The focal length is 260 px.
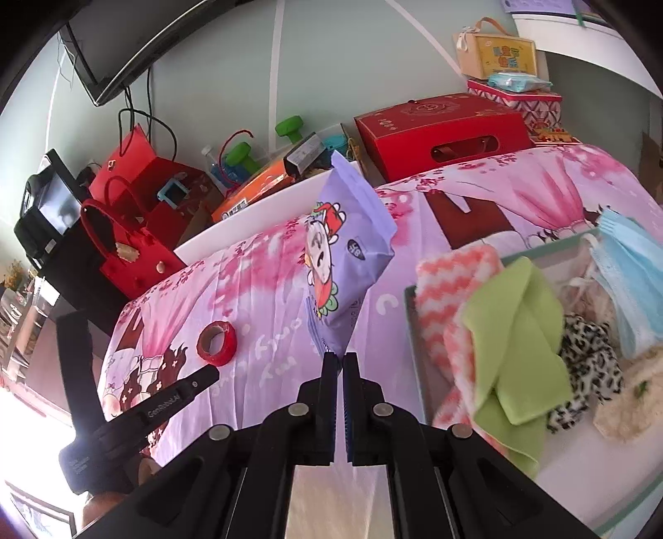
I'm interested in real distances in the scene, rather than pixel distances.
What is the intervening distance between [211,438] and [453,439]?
0.07 m

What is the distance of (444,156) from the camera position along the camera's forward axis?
38.7cm

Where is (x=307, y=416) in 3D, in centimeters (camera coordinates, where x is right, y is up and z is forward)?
(-0.9, -4.1, 7.7)

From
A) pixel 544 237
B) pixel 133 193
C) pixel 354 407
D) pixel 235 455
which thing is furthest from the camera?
pixel 133 193

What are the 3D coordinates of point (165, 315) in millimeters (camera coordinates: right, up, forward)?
(-303, -40, 378)

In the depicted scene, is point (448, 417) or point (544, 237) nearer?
point (448, 417)

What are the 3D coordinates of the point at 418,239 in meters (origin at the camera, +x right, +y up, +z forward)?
(0.091, 0.059, 0.266)

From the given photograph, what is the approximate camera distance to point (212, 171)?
0.58 m

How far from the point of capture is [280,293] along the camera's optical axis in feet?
0.97

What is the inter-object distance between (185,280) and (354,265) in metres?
0.44

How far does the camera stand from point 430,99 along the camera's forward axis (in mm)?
479

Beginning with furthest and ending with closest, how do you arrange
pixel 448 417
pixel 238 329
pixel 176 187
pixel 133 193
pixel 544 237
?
pixel 176 187
pixel 133 193
pixel 238 329
pixel 544 237
pixel 448 417

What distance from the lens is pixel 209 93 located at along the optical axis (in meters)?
0.46

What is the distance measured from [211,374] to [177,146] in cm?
68.3

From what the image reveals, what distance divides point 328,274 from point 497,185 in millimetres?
305

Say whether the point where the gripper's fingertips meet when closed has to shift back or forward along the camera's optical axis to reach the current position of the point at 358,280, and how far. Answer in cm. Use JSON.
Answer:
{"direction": "back", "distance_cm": 4.0}

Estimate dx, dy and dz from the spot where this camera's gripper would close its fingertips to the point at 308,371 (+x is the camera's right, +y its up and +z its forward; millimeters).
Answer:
(-26, -34, 90)

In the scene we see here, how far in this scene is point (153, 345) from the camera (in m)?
0.34

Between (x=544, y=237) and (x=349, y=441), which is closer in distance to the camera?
(x=349, y=441)

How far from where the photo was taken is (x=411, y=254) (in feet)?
0.84

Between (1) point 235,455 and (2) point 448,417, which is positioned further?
(2) point 448,417

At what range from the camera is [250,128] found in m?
0.55

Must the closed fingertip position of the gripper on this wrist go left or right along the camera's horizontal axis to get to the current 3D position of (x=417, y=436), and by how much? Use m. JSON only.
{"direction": "right", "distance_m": 0.023}

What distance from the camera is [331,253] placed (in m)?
0.09

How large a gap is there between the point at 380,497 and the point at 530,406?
11.6cm

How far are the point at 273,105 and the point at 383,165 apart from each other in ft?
1.21

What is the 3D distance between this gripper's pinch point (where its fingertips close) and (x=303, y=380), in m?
0.10
